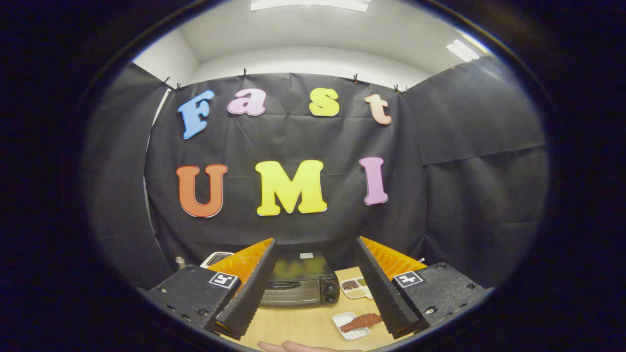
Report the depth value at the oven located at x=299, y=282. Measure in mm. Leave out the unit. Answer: 346
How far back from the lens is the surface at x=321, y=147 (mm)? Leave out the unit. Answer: 837
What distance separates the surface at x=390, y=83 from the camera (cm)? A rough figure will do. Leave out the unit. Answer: 111
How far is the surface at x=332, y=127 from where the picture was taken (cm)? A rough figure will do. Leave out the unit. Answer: 87
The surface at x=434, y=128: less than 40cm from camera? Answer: No
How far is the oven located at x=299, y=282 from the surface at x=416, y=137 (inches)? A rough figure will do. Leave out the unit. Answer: 48
